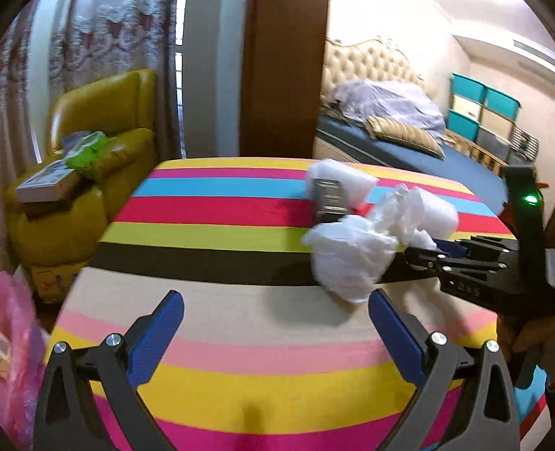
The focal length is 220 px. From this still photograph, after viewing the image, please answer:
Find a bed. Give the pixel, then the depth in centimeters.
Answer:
(389, 149), 112.4 centimeters

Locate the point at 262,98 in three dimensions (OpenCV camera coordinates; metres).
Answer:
(-0.047, -0.393, 0.608)

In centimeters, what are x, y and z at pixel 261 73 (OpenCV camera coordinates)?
(-4.8, -45.7, 55.8)

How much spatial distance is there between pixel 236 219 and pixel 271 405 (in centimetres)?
20.6

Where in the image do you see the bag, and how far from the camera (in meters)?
(350, 263), 0.168 meters

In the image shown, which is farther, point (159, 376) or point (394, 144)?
point (394, 144)

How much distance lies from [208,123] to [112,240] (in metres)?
1.34

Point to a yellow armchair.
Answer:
[76, 187]

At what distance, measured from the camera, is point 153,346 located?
0.07 meters

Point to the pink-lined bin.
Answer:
[8, 361]

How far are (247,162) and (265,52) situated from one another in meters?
0.41

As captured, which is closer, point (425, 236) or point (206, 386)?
point (206, 386)

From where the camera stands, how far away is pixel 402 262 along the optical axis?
22.6 centimetres

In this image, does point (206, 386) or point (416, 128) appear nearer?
point (206, 386)

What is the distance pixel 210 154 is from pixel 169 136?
0.36 metres

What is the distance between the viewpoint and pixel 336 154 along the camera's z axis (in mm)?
1557

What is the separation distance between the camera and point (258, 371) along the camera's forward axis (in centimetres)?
13.3

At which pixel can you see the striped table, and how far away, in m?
(240, 339), 0.152 m

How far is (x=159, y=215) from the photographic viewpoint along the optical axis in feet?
0.88

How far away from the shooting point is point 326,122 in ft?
5.24

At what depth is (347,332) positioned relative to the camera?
0.524 ft

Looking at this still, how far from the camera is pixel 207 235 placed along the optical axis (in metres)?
0.24
